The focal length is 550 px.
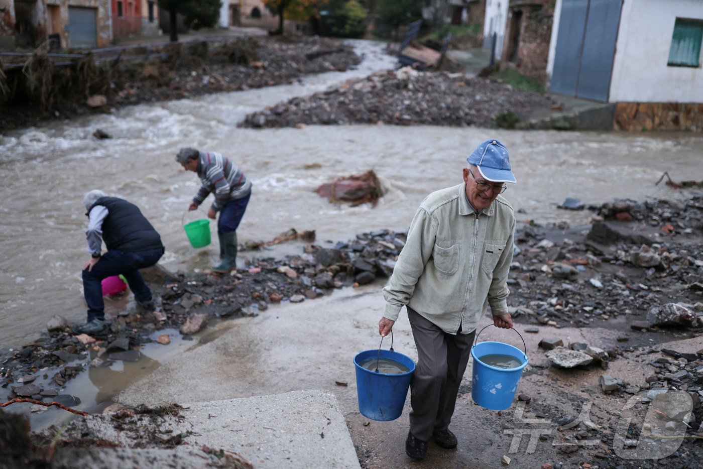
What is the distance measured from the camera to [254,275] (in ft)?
20.2

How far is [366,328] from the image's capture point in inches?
190

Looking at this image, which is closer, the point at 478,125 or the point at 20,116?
the point at 20,116

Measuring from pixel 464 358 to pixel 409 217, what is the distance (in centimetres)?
588

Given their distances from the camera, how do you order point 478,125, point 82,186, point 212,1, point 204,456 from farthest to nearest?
point 212,1
point 478,125
point 82,186
point 204,456

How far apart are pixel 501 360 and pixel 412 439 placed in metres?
0.67

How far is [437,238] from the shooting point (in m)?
2.73

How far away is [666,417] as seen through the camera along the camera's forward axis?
322 centimetres

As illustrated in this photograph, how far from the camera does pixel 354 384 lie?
12.8 feet

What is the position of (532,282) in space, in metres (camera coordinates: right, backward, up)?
(1.90, -5.80, -0.50)

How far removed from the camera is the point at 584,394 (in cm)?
361

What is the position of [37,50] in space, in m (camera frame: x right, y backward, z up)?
(-7.38, -13.00, 4.33)

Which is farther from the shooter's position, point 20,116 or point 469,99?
point 469,99

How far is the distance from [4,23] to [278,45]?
14091 millimetres

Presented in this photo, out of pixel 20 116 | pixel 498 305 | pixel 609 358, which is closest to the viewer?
pixel 498 305

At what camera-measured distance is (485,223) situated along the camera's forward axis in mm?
2764

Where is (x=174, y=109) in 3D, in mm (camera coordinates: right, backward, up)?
(-5292, -16516, 3746)

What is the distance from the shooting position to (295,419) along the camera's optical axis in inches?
119

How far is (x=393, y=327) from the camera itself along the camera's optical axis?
4.85m

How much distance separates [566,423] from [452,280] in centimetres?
128

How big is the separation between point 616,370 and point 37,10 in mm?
20228

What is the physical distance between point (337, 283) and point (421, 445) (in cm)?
323

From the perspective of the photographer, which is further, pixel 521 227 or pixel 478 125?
pixel 478 125
